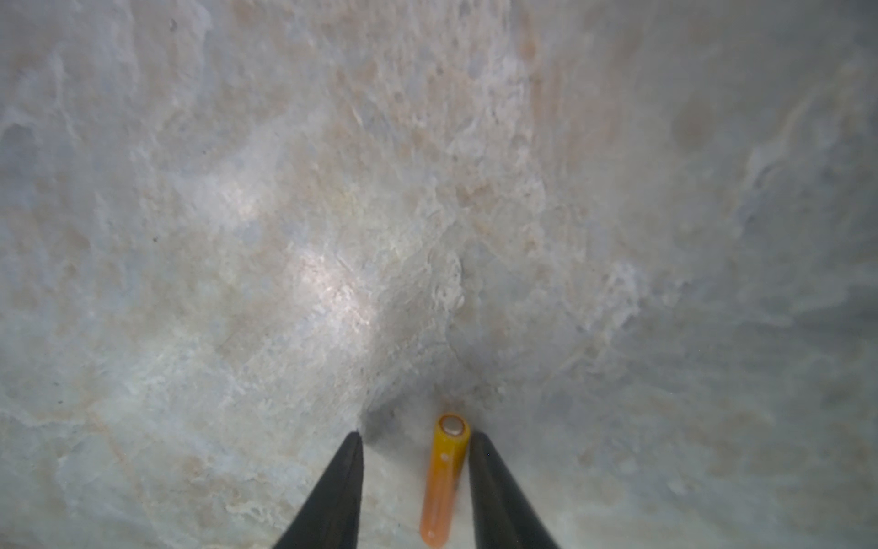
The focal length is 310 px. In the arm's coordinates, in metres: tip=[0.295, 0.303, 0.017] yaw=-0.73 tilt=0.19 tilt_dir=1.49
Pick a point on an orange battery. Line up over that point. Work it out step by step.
Orange battery: pixel (452, 429)
Spot straight below the gripper: (414, 438)
Gap right in the picture ~ 0.013 m
Gap up in the picture ~ 0.010 m
Picture right, in the arm's axes = (cos(yaw), sin(yaw)) = (cos(-0.73), sin(-0.73)) = (0.745, -0.667)
Picture up, in the arm's axes = (-sin(yaw), cos(yaw)) = (0.667, 0.745)
Move = gap right * picture right + gap up * picture up = 0.013 * (0.745, -0.667) + 0.010 * (0.667, 0.745) = (0.016, -0.001) m
New position = tip + move = (0.295, 0.303) + (0.016, -0.001) = (0.311, 0.302) m
Length of the move = sqrt(0.016**2 + (-0.001)**2) = 0.016 m
Already lined up (within 0.02 m)? 0.016 < 0.02, so yes
